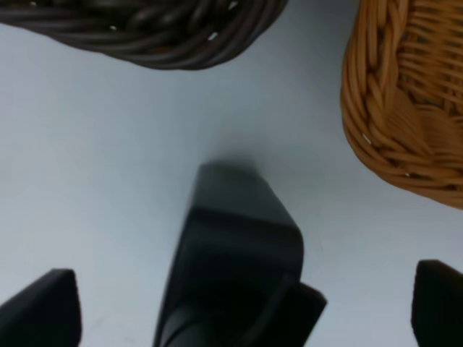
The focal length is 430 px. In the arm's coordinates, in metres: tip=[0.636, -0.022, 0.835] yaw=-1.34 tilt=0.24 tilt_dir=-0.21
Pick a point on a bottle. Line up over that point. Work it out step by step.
Bottle: at (231, 246)
Where the gripper would land: (247, 287)
Gap right in the image ≈ -0.004 m
Gap up in the image ≈ 0.010 m
Image right, in the arm's axes = (cos(yaw), sin(yaw)) = (cos(-1.34), sin(-1.34)) = (0.229, -0.973)
Image up, in the arm's axes = (-sin(yaw), cos(yaw)) = (0.973, 0.229)
Move = gap right · image right + gap up · image up = -0.004 · (0.229, -0.973) + 0.010 · (0.973, 0.229) = (0.009, 0.006) m
Goal = tip + move = (0.636, -0.022) + (0.009, 0.006) = (0.645, -0.016) m
Length of the move = √(0.009² + 0.006²) = 0.011 m
Lined up to begin with (within 0.02 m)? 0.011 < 0.02, so yes
